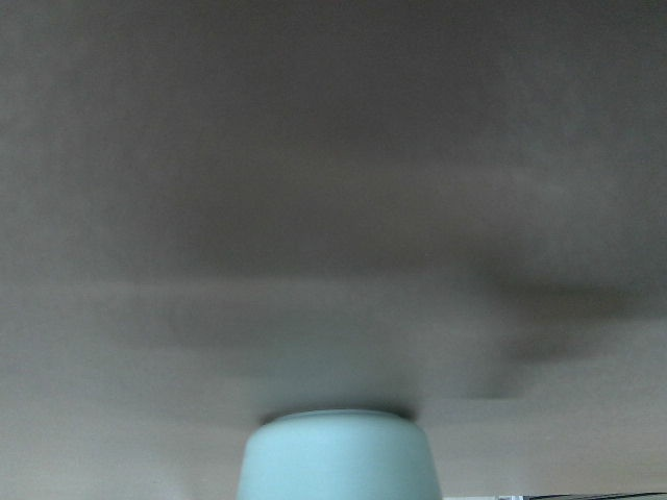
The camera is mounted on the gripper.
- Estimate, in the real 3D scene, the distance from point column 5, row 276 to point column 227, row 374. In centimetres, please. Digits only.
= 5.1
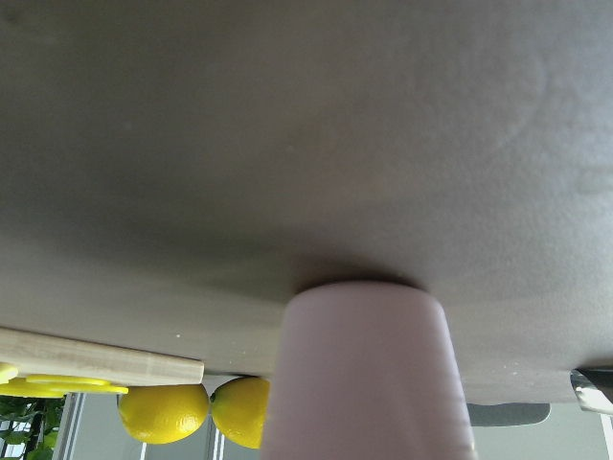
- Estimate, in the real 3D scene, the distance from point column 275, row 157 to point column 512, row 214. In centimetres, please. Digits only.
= 5.5
